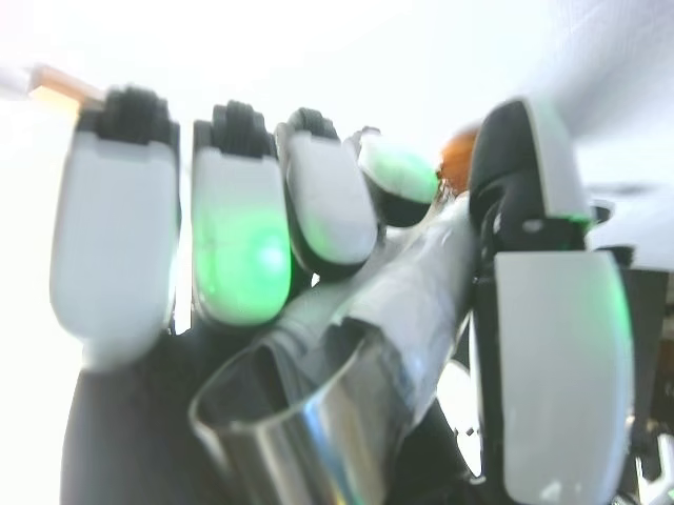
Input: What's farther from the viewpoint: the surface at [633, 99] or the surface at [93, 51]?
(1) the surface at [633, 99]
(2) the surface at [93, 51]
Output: (2)
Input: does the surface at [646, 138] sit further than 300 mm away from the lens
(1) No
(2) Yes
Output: (1)
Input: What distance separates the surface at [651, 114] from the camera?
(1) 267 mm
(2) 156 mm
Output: (2)
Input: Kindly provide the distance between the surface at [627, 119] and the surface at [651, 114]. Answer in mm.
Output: 10 mm
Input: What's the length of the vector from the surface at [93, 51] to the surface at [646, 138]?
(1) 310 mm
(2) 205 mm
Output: (1)
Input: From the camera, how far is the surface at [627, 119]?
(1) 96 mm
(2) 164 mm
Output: (2)
